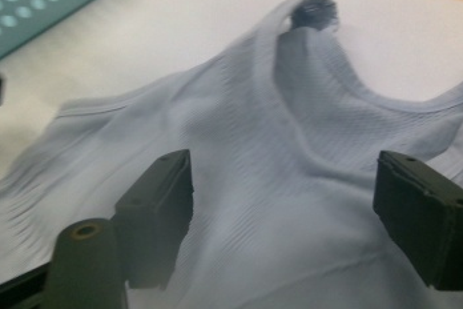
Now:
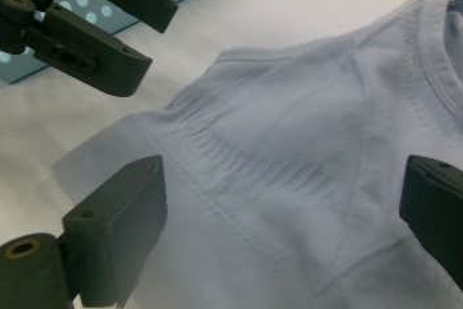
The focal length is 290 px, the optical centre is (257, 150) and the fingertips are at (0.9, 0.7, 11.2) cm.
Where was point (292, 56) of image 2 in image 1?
[127, 105]
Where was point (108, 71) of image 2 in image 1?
out of view
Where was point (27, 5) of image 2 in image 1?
out of view
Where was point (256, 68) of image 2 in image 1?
[93, 122]
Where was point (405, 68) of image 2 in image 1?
[230, 114]
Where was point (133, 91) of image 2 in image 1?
out of view
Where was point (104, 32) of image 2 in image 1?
out of view
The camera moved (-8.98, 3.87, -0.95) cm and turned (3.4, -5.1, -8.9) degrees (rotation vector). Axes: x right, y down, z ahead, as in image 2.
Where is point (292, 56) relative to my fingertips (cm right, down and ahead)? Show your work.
In image 1: (127, 105)
Lens distortion: small
Without the rotation = (127, 105) rotated by (-3.4, 5.1, 8.9) degrees = (165, 107)
Parallax in x = 165 − 292 = -127 px
Pixels from centre = 165 − 257 = -92 px
Depth = (focal length × move right − pixels from centre × move ahead) / parallax = (290 × (-8.98) − (-92) × (-0.95)) / (-127) = (-2604.2 − 87.4) / (-127) = -2691.6 / (-127) = 21.2 cm
Right of the camera = (x − centre x) × depth / focal length = (292 − 257) × 21.2 / 290 = 2.6 cm
Down from the camera = (y − centre y) × depth / focal length = (56 − 150) × 21.2 / 290 = -6.9 cm
Offset = (right, down, depth) − fingertips = (2.6, -6.9, 21.2) − (0.9, 0.7, 11.2) = (1.7, -7.6, 10.0) cm
Between the fingers? no
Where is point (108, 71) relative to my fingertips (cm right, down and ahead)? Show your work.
In image 1: out of view, so can't triangulate
Estimated depth ≈ 12.5 cm
Right of the camera = (x − centre x) × depth / focal length = (108 − 257) × 12.5 / 290 = -6.4 cm
Down from the camera = (y − centre y) × depth / focal length = (71 − 150) × 12.5 / 290 = -3.4 cm
Offset = (right, down, depth) − fingertips = (-6.4, -3.4, 12.5) − (0.9, 0.7, 11.2) = (-7.3, -4.1, 1.3) cm
Between the fingers? no
